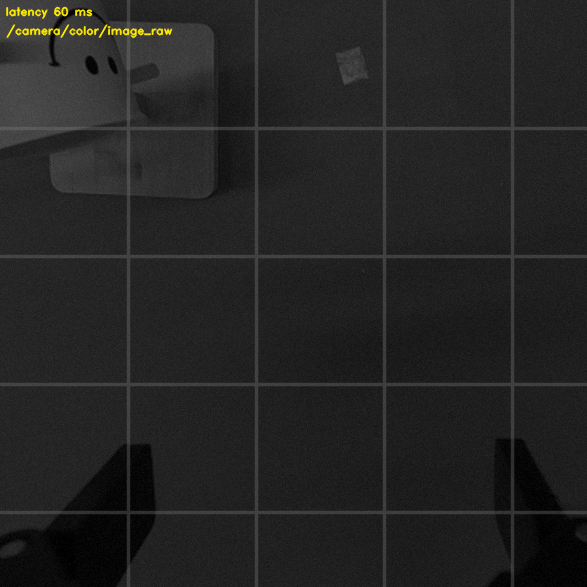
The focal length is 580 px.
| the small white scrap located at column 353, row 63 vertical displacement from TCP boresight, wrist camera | Up: 7.3 inches. |
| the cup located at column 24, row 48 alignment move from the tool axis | Left: 5.6 inches, then up: 5.4 inches. |
